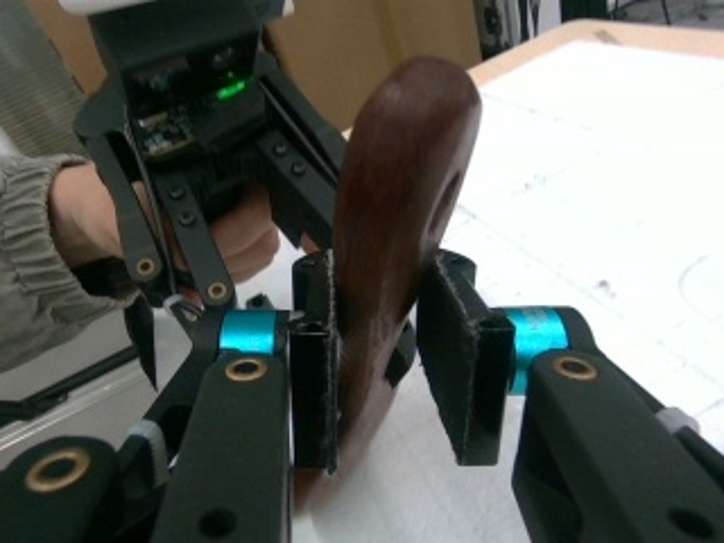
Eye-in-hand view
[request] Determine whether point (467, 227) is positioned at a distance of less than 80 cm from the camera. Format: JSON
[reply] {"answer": true}
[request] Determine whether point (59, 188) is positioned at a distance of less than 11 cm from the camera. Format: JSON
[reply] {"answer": false}
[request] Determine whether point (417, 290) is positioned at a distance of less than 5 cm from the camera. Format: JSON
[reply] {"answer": false}
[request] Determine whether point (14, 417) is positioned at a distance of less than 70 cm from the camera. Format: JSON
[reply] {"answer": false}
